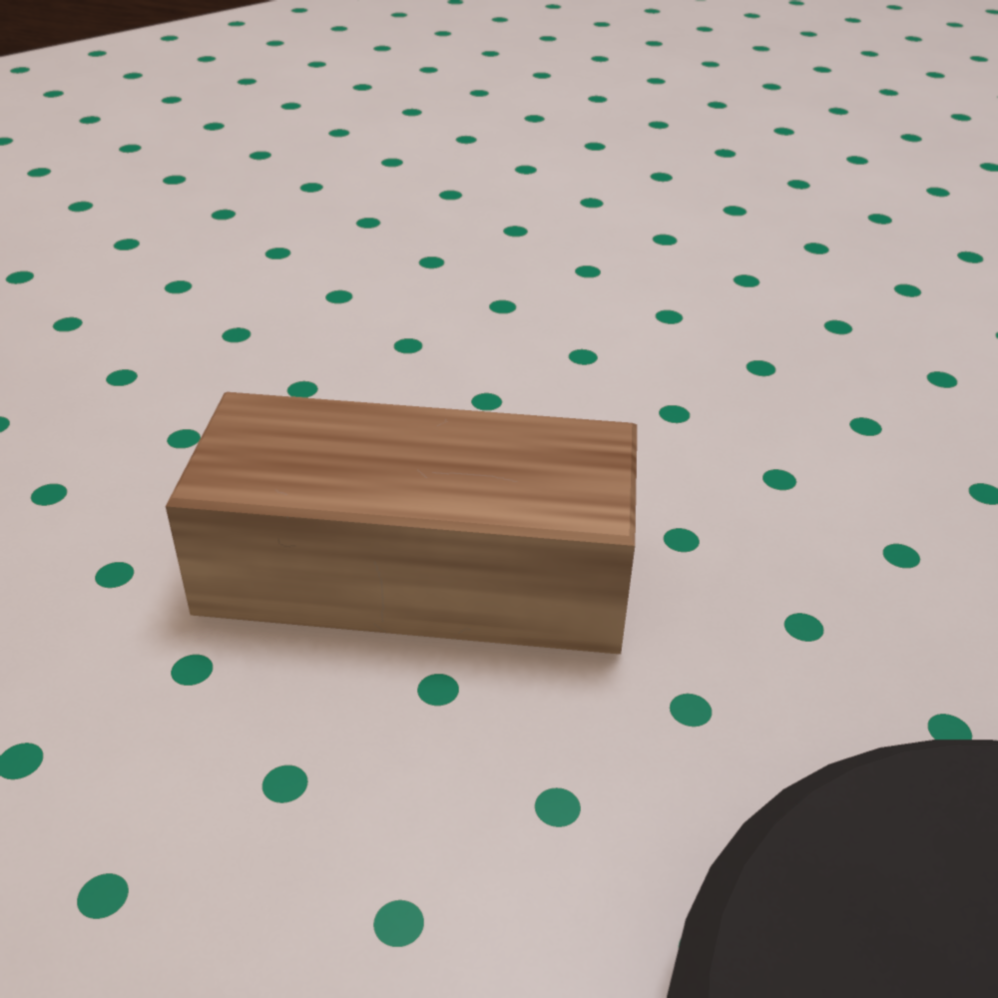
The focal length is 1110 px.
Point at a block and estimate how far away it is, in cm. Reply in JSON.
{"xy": [410, 521], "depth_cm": 20.9}
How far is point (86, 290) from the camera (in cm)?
33.6
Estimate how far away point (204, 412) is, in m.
0.289
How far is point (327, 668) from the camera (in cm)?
22.3
